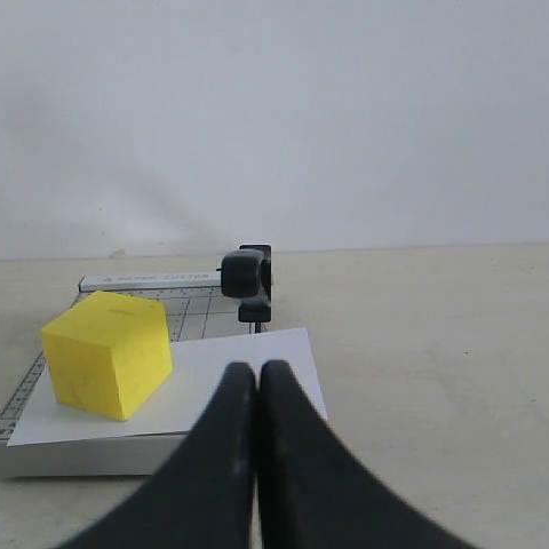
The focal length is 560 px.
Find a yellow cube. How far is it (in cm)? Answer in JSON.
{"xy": [108, 345], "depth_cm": 36.2}
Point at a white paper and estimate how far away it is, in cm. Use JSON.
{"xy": [178, 400], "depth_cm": 39.8}
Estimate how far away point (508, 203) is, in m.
0.655
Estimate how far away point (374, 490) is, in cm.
7.2
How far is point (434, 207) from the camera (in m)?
0.663
